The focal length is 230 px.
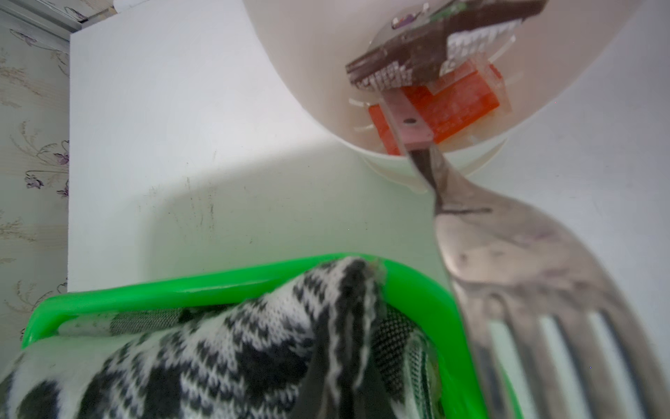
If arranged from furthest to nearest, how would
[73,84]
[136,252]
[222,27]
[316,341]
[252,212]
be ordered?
[73,84] > [136,252] > [222,27] > [252,212] > [316,341]

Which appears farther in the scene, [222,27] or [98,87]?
[98,87]

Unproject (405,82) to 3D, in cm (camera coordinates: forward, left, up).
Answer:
(9.9, -2.9, 4.9)

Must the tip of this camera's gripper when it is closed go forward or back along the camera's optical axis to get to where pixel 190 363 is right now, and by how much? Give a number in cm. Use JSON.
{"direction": "forward", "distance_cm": 1.9}

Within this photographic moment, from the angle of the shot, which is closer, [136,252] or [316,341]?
[316,341]

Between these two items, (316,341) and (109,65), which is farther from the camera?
(109,65)

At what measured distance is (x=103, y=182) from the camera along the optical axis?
325 mm

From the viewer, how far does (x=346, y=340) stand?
71 millimetres

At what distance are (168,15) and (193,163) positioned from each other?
0.183 metres

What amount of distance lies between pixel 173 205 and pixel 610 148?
15.30 inches

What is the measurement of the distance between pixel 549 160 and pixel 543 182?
0.014m

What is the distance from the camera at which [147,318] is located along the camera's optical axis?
15.4cm

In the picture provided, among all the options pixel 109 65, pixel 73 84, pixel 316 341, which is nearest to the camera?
pixel 316 341

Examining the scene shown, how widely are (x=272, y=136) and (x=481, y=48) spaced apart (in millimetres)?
187

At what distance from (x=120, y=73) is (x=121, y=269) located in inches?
9.68

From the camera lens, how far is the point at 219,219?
0.252 metres

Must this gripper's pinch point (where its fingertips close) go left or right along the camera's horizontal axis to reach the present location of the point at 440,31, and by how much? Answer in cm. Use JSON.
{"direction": "right", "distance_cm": 3.6}

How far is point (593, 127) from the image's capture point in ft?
0.493

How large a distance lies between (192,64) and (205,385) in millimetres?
305

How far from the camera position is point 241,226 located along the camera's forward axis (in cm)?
24.2

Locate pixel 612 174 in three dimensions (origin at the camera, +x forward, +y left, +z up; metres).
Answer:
(0.147, -0.173, 0.020)

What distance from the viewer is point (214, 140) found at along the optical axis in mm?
257

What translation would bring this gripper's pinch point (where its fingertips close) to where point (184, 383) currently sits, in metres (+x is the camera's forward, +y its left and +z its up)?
(0.017, 0.074, -0.028)

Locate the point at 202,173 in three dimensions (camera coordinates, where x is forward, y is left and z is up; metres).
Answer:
(0.262, 0.150, 0.037)

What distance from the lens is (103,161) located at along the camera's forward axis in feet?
1.071

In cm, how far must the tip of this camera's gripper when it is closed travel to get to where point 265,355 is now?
3.2

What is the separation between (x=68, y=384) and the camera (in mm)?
136
